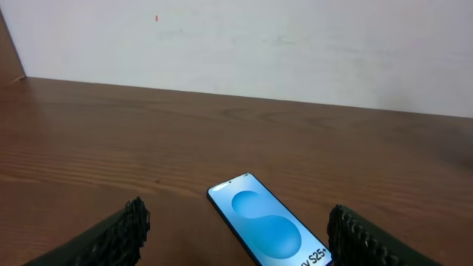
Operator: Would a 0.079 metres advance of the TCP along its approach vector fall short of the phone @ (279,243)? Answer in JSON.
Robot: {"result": true}
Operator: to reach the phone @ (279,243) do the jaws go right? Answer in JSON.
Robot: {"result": true}
